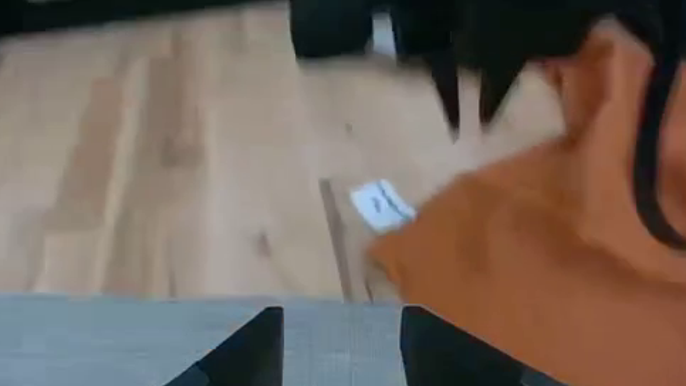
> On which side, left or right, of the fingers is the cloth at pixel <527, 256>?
Right for the cloth at pixel <527, 256>.
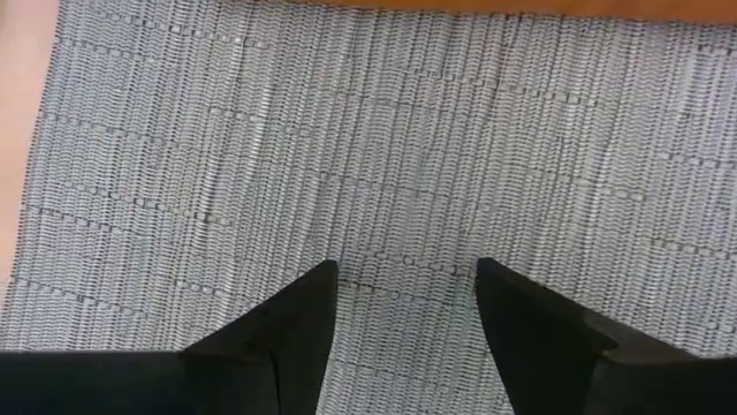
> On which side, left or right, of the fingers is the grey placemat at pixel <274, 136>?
Left for the grey placemat at pixel <274, 136>.
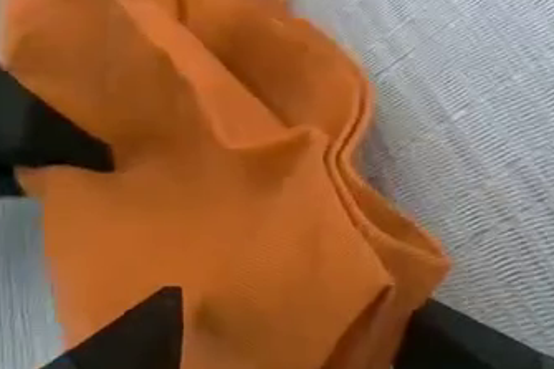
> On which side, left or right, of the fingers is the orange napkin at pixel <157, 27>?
Left for the orange napkin at pixel <157, 27>.
